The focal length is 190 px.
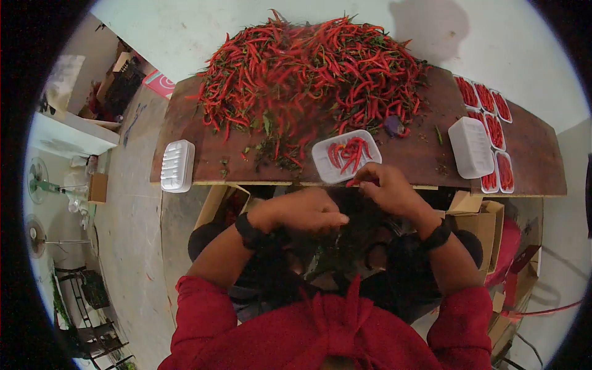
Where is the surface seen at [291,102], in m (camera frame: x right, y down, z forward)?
(-0.049, -0.215, 0.398)

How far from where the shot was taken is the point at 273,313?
0.315 meters

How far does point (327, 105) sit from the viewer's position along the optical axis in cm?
39.9

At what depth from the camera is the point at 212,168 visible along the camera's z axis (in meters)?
0.424

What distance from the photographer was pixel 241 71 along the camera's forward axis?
342 millimetres

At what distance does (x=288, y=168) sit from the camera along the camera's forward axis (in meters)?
0.402

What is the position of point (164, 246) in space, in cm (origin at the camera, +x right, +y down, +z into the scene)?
(-75.5, 26.1, 72.2)

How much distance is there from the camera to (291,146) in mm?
406

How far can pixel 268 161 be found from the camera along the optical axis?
40.9 cm

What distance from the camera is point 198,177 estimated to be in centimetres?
42.6

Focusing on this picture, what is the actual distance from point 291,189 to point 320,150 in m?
0.104

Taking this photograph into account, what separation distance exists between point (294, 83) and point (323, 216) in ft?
0.989

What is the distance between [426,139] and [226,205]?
26.44 inches

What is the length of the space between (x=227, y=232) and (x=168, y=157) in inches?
12.07

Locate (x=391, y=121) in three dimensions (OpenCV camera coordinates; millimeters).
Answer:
(179, -170, 384)

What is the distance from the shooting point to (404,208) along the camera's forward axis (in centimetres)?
25.8

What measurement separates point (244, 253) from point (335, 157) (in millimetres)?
259
